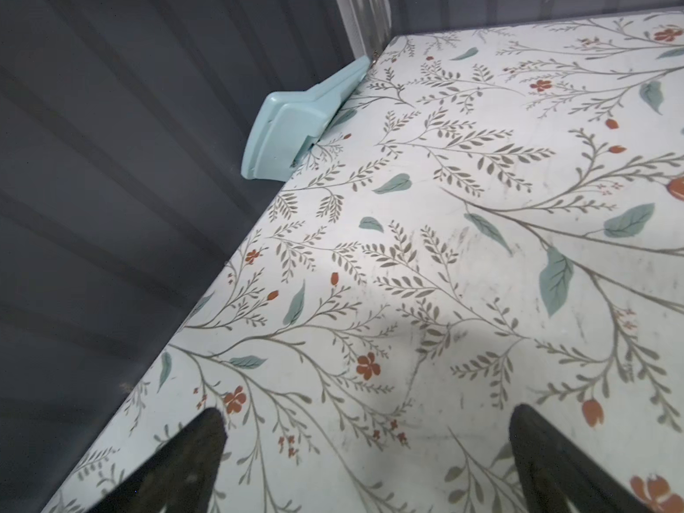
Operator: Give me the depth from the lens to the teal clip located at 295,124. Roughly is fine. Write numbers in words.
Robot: twenty-six centimetres
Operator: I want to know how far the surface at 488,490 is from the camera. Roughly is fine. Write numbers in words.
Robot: twelve centimetres
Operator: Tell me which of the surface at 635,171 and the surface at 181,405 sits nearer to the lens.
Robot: the surface at 635,171
